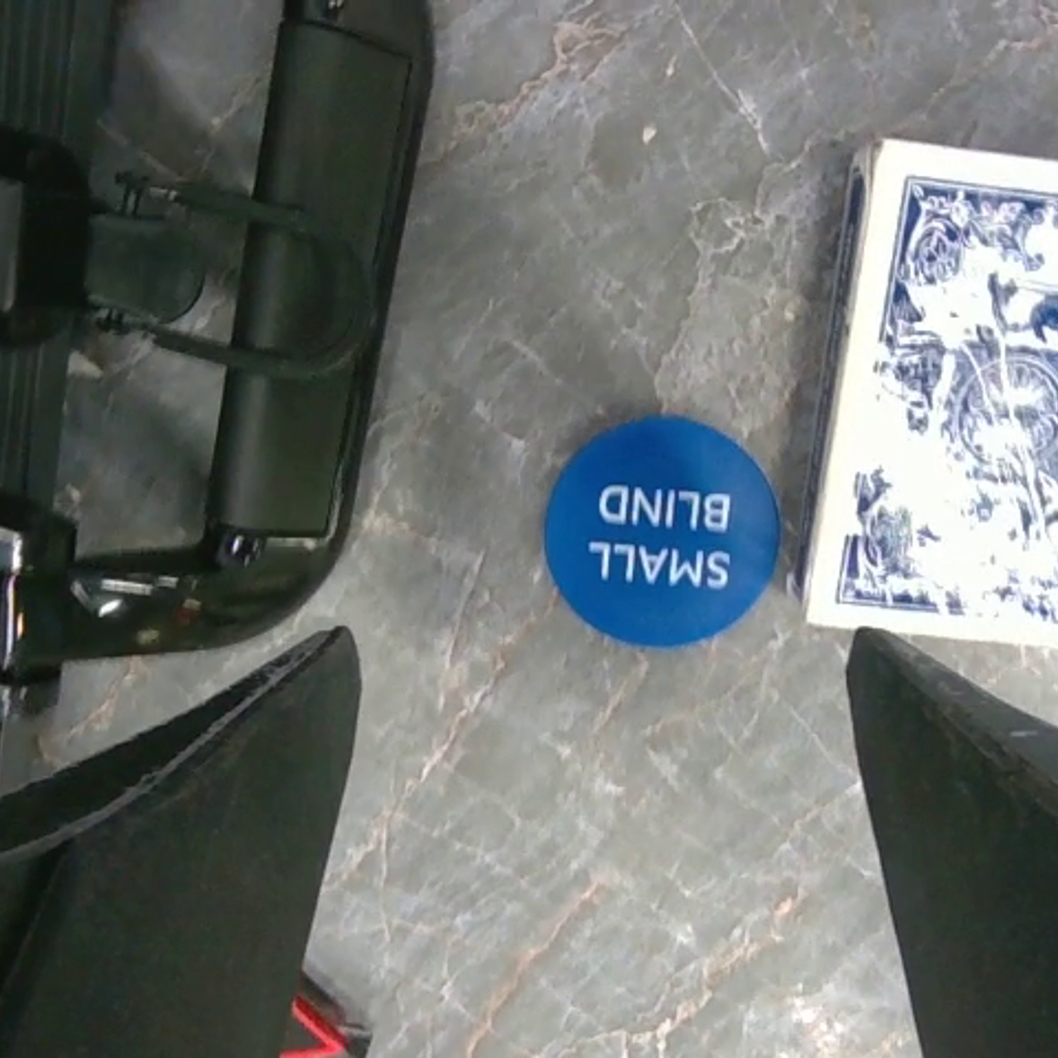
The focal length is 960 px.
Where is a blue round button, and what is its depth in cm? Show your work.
Pixel: (660, 505)
Endpoints: (579, 451), (741, 613)
Size in the image = √((741 − 579)² + (613 − 451)²) = 229 px
Actual size ≈ 4.8 cm
Depth = focal length × actual size ÷ size in the image = 960 × 4.8 ÷ 229 = 20.1 cm
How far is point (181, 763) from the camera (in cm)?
9.1
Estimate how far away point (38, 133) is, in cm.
14.8
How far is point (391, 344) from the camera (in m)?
0.19
